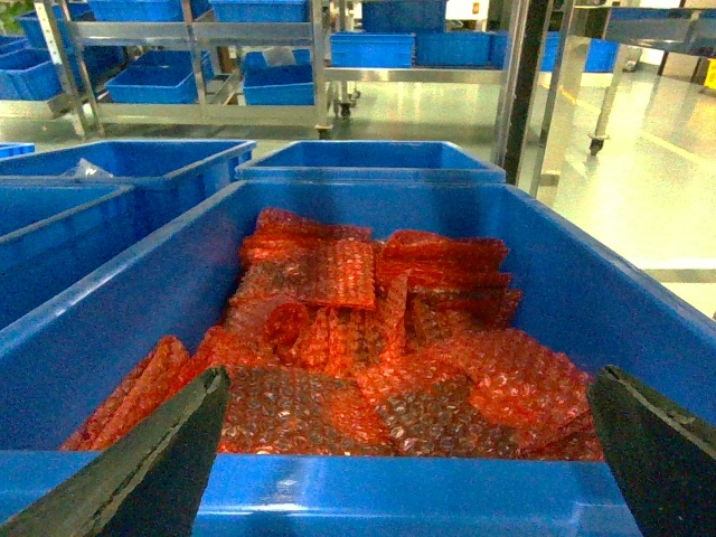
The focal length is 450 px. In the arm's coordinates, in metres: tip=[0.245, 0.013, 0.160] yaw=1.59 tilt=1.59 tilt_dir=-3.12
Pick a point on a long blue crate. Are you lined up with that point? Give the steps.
Long blue crate: pixel (46, 369)
Spot straight below the gripper: (397, 504)
Error right in the picture ~ -0.164 m
Error up in the picture ~ 0.086 m
Picture right, in the arm's axes = (cos(yaw), sin(yaw)) = (cos(1.59), sin(1.59)) = (-0.019, 1.000)
Picture up, in the arm's axes = (-sin(yaw), cos(yaw)) = (-1.000, -0.019)
Move = error right * picture right + error up * picture up = -0.164 * (-0.019, 1.000) + 0.086 * (-1.000, -0.019) = (-0.083, -0.166) m
Target = tip + move = (0.245, 0.013) + (-0.083, -0.166) = (0.162, -0.153) m
Length of the move = sqrt((-0.083)**2 + (-0.166)**2) = 0.186 m
Lined up (within 0.02 m)? 0.186 >= 0.02, so no
